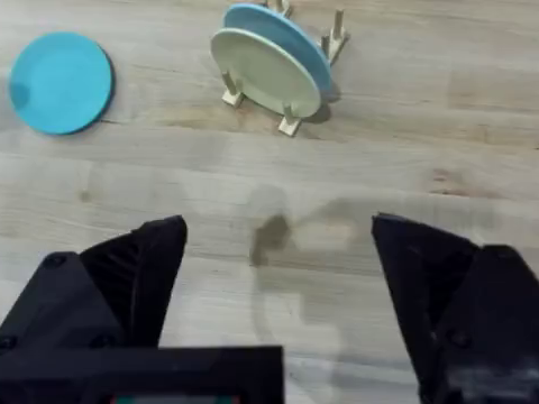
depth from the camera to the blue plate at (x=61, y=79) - 45.2 cm
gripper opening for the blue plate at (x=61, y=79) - 11.7 cm
